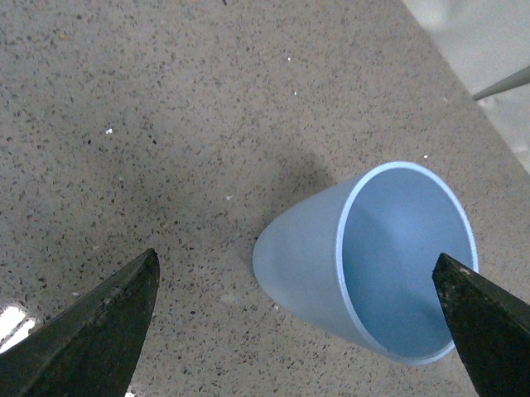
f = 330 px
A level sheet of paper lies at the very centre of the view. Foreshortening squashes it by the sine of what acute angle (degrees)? 61 deg.
